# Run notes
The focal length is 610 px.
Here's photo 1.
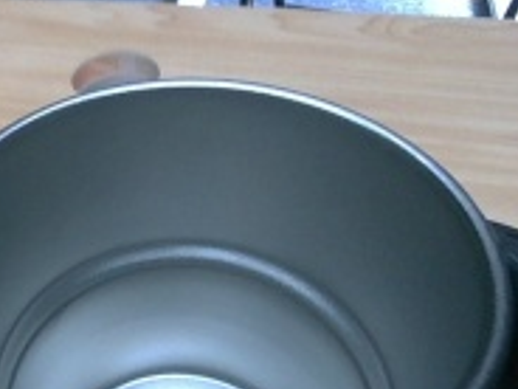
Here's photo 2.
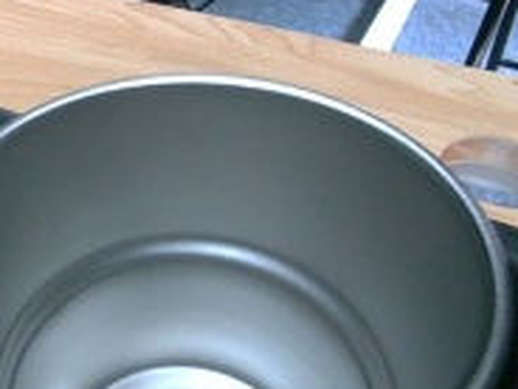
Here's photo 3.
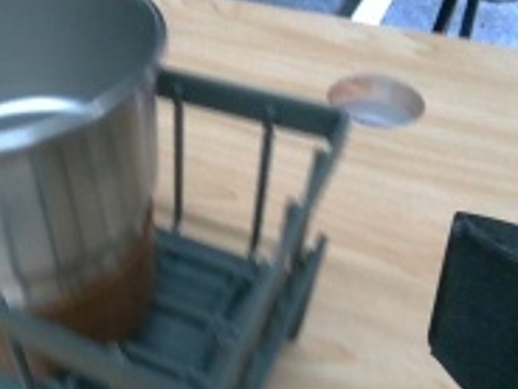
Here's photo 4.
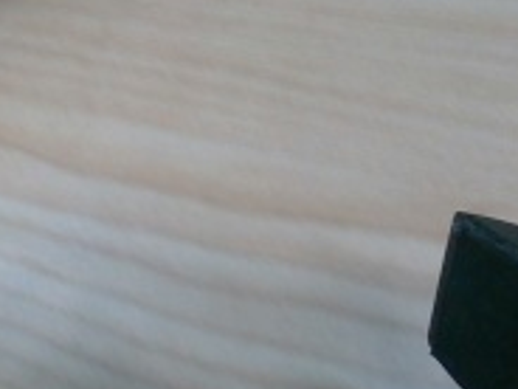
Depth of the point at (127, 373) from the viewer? About 0.117 meters from the camera.
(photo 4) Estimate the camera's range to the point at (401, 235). I'd say 0.146 meters.
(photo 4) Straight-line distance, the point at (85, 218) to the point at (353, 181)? The distance is about 0.064 meters.
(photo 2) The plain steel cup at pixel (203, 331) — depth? I'd estimate 0.132 meters.
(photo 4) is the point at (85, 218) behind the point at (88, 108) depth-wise No.
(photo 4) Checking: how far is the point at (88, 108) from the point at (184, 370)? The distance is about 0.076 meters.
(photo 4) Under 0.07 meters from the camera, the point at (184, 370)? No.
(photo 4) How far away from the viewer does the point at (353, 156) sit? Roughly 0.159 meters from the viewpoint.
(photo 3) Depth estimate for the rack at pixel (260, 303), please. 0.124 meters.
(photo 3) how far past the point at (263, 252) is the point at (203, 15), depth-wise About 0.155 meters further away.
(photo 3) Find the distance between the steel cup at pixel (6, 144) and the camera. Looks like 0.105 meters.
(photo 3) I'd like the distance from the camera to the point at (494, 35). It's 1.710 meters away.
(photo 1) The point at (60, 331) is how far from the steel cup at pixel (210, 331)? Close to 0.033 meters.
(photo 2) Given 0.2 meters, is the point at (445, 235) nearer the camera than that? Yes.
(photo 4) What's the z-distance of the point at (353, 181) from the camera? The camera is 0.154 meters from the point at (353, 181).
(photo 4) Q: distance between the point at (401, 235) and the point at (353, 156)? roughly 0.024 meters
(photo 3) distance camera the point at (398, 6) Around 1.785 meters.
